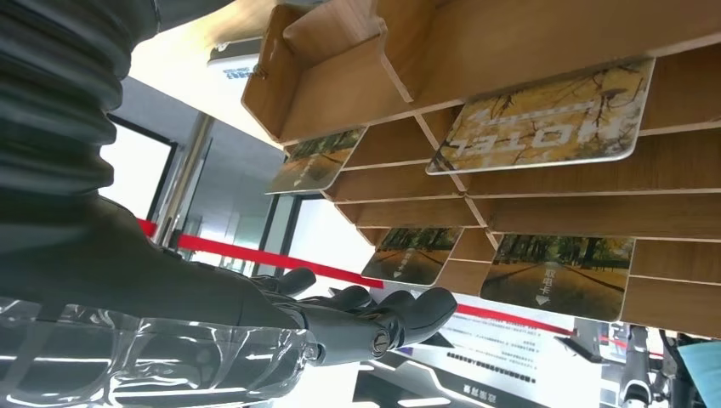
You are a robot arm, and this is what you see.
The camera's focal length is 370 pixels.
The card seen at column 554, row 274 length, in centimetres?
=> ~5.4 centimetres
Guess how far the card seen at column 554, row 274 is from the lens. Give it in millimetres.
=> ~155 millimetres
